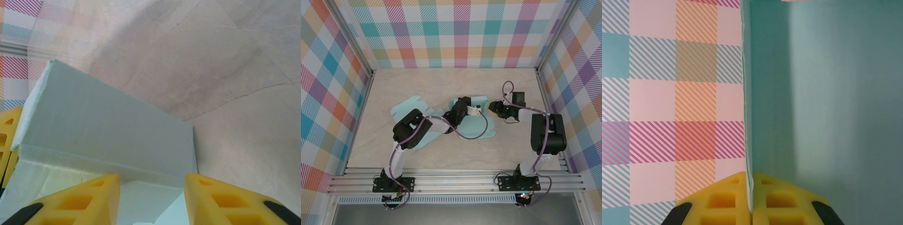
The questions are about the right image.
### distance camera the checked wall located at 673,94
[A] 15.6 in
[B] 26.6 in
A

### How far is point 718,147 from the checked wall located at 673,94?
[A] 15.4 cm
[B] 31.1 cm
A

